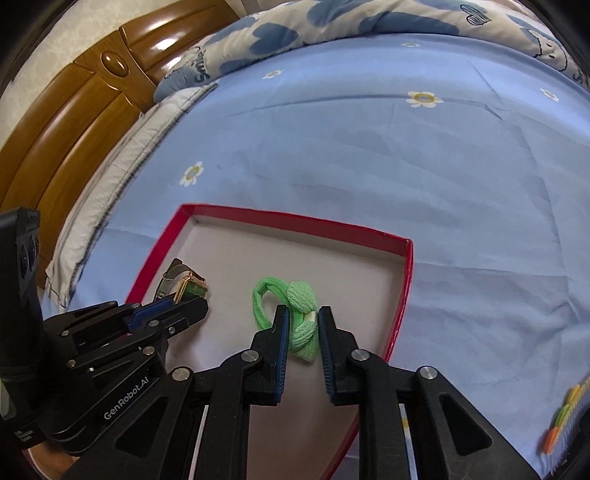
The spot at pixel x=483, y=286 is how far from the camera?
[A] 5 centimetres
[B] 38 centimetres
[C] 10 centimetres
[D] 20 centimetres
[C] 10 centimetres

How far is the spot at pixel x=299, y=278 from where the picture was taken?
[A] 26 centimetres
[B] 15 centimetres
[B] 15 centimetres

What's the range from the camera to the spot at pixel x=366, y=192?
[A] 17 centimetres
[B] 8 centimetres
[A] 17 centimetres

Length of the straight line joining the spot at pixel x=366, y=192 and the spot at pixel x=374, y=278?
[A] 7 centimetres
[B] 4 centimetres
[A] 7 centimetres

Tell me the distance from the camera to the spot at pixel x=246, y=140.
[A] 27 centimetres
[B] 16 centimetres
[A] 27 centimetres

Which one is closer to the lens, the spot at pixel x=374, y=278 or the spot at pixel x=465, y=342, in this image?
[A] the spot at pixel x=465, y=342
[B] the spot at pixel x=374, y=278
[A] the spot at pixel x=465, y=342

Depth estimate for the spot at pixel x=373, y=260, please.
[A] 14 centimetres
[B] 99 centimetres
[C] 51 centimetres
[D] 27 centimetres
[A] 14 centimetres

